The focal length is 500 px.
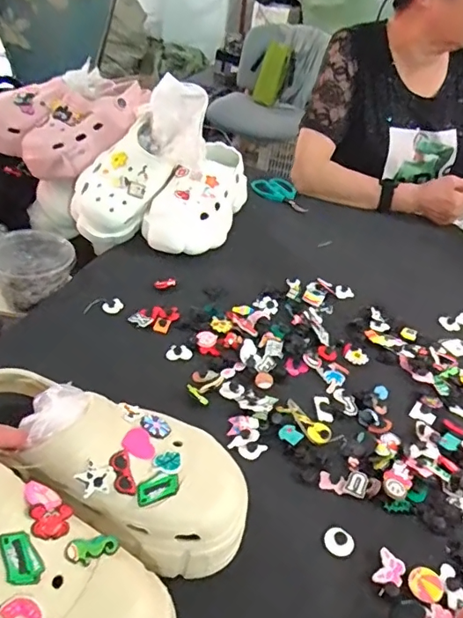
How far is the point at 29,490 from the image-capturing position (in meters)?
0.34

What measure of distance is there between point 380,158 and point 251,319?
1.846ft

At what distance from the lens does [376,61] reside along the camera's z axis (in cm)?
98.3

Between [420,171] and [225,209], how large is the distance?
48.2 centimetres

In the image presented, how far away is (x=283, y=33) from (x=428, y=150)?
157.7 cm

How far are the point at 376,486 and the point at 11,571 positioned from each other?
1.068ft

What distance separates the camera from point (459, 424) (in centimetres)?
55.9

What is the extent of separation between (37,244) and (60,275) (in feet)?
0.25

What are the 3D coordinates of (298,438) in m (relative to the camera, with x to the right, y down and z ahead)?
(0.070, 0.135, 0.514)

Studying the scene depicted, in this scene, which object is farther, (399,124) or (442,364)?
(399,124)

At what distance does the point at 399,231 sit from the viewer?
0.92 m

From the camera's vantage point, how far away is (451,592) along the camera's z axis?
1.354ft

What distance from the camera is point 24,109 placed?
2.745 ft

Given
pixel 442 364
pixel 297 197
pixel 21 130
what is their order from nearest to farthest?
pixel 442 364 < pixel 21 130 < pixel 297 197

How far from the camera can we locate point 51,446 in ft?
1.19

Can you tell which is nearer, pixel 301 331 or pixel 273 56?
pixel 301 331

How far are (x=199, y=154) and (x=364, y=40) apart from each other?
496 millimetres

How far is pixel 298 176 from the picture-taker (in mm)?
976

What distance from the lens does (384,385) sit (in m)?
0.60

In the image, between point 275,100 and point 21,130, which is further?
point 275,100

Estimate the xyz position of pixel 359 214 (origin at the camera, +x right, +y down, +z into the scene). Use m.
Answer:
(0.245, -0.180, 0.960)

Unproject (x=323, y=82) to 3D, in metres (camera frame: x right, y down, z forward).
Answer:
(0.177, -0.435, 0.971)

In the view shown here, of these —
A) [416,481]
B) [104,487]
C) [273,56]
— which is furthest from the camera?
[273,56]
